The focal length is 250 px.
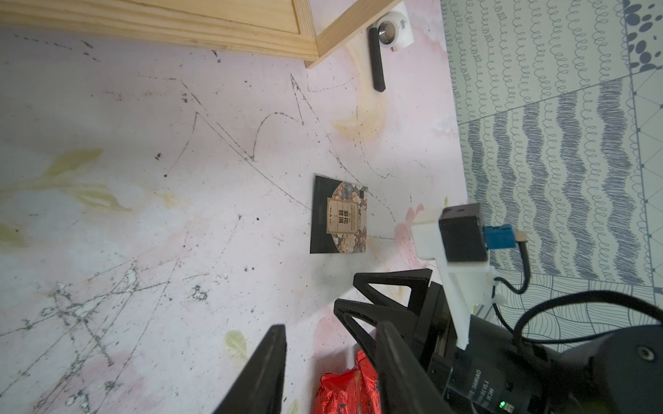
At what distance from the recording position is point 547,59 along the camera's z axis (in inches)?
19.17

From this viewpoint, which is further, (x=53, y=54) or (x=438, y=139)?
(x=438, y=139)

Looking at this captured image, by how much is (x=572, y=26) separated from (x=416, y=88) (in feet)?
1.063

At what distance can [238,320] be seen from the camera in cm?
21.2

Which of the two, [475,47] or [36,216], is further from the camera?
[475,47]

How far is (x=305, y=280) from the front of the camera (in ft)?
0.850

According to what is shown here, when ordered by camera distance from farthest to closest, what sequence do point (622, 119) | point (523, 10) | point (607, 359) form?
point (523, 10)
point (622, 119)
point (607, 359)

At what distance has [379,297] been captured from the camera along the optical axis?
0.879 feet

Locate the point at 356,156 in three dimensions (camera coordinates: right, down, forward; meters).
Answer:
(0.032, -0.062, 0.321)

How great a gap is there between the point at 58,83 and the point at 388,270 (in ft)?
1.165

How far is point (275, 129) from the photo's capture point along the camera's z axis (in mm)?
243

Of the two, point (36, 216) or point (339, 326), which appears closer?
point (36, 216)

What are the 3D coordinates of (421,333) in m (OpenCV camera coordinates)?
(0.066, 0.086, 0.184)

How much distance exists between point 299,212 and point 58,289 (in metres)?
0.173

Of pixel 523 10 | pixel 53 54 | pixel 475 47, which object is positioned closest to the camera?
pixel 53 54

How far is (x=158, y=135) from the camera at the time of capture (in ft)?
0.585

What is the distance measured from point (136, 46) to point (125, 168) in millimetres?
82

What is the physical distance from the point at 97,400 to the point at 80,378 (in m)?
0.017

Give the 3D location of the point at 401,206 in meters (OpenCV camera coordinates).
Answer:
(0.108, -0.002, 0.386)

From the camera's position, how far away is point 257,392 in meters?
0.066

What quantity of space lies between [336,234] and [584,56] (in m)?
0.570

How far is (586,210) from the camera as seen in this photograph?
0.495 m

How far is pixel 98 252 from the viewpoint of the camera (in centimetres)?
15.5
